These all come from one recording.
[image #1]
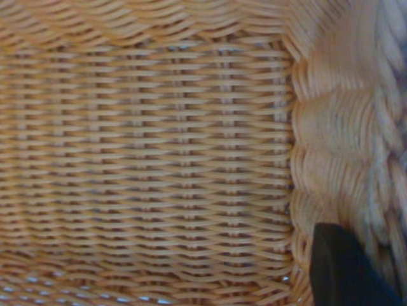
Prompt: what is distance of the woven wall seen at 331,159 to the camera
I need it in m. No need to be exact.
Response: 0.12 meters

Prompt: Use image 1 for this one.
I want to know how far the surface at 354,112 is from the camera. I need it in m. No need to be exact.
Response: 0.10 meters

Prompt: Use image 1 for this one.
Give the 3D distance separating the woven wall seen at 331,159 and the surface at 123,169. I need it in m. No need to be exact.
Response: 0.12 meters

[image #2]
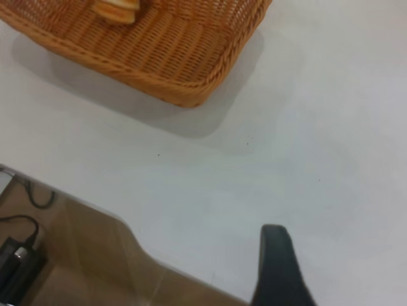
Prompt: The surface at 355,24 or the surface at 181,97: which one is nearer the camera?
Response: the surface at 181,97

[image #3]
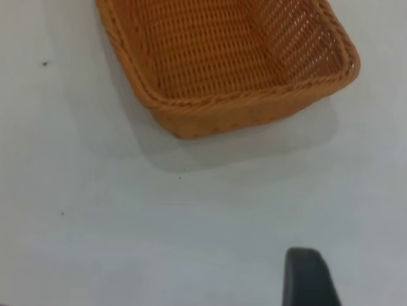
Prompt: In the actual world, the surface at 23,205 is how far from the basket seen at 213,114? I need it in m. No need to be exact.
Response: 0.18 meters

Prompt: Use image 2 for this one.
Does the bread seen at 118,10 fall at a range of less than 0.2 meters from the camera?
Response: no

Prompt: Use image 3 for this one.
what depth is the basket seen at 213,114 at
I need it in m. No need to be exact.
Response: 0.41 meters

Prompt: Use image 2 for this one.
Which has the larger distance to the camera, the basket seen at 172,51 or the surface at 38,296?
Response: the surface at 38,296

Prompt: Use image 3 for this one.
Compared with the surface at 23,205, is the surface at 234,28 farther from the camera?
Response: yes

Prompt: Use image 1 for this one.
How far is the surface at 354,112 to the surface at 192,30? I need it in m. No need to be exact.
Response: 0.09 meters

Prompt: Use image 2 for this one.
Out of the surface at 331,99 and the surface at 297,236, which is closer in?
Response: the surface at 297,236

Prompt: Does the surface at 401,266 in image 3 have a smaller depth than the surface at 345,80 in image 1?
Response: no

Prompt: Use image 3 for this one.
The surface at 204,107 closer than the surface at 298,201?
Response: yes

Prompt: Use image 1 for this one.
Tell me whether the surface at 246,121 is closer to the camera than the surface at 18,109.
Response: yes

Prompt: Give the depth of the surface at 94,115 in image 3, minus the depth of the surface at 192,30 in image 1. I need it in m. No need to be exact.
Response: 0.32 meters

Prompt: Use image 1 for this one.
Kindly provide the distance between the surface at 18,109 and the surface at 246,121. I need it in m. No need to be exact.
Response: 0.13 meters

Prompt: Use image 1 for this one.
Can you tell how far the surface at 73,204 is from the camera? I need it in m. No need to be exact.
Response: 0.22 meters

